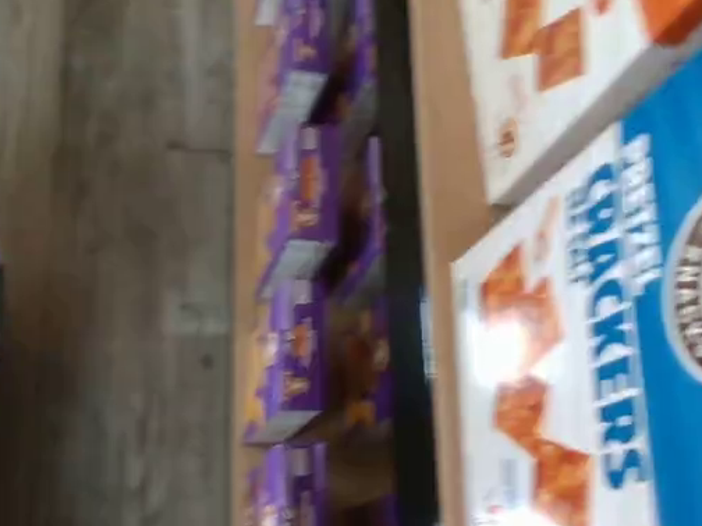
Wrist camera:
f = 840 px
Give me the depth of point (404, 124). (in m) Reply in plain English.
The z-distance from the camera to point (404, 124) is 0.446 m.
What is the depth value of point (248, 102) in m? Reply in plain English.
The range from the camera to point (248, 102) is 1.154 m.
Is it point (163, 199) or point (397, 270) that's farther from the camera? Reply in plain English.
Of point (163, 199) and point (397, 270), the one farther from the camera is point (163, 199).
